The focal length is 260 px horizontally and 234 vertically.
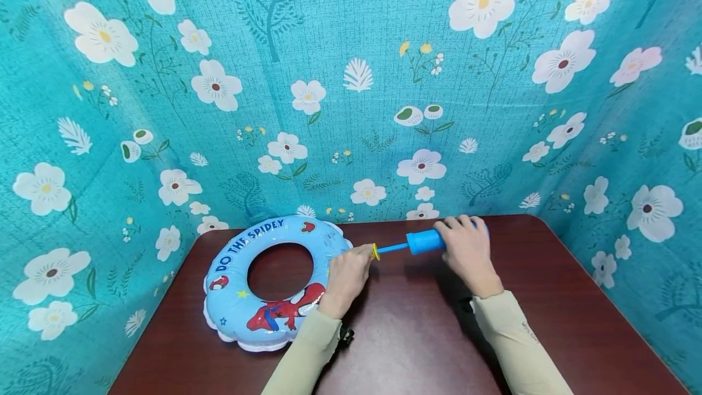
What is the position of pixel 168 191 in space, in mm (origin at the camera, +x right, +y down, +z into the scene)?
(-447, -16, 653)

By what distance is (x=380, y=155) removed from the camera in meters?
0.615

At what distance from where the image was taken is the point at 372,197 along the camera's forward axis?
712 mm

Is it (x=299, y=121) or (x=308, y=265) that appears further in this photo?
(x=308, y=265)

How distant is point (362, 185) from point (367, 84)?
272 millimetres

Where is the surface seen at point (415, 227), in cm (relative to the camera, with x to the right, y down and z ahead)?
(21.2, 9.9, 78.4)

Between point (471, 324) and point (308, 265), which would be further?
point (308, 265)

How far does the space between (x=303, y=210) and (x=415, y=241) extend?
34.6 cm

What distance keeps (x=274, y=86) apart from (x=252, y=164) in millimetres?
219

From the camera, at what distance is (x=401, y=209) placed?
743mm

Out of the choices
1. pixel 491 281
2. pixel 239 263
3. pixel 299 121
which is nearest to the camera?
pixel 491 281

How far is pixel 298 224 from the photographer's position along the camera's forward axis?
2.297 ft

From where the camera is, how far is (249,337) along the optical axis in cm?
49.5

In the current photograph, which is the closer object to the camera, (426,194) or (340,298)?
(340,298)

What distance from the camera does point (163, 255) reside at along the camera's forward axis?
2.019 ft

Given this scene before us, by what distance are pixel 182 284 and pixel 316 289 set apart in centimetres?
37.2

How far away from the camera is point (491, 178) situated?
24.85 inches

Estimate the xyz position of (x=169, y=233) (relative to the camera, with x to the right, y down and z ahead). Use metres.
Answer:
(-0.428, 0.097, 0.627)

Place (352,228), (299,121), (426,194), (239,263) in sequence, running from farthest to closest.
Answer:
1. (352,228)
2. (426,194)
3. (239,263)
4. (299,121)

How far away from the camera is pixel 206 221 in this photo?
2.563 feet

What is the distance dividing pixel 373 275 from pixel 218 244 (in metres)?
0.493

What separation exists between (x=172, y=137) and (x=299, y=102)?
31.0cm

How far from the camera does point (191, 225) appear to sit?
74.6 centimetres
